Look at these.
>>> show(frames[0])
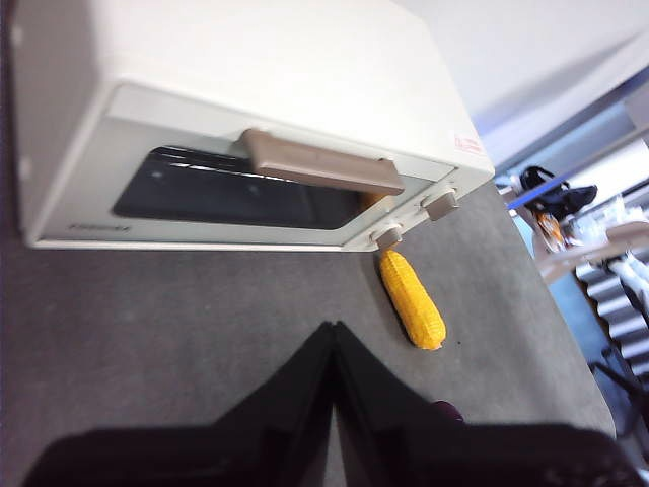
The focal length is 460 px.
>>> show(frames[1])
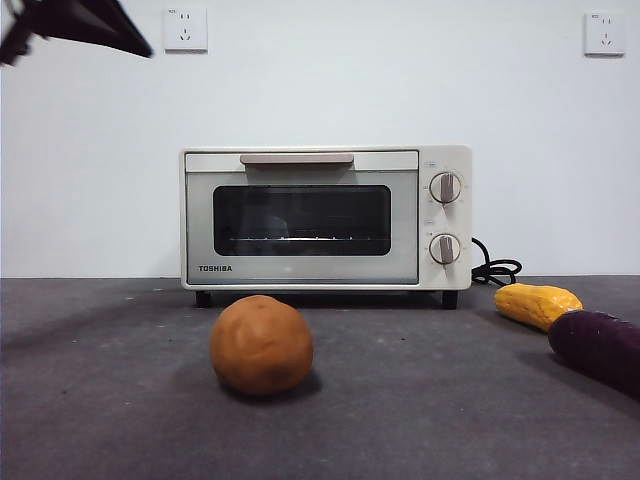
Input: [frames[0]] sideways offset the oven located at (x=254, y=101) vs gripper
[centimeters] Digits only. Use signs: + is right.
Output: -4.5
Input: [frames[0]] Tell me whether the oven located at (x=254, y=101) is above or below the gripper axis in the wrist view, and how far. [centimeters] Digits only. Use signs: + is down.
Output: -5.5
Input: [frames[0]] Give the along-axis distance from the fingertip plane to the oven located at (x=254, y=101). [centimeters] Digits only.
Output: 16.7
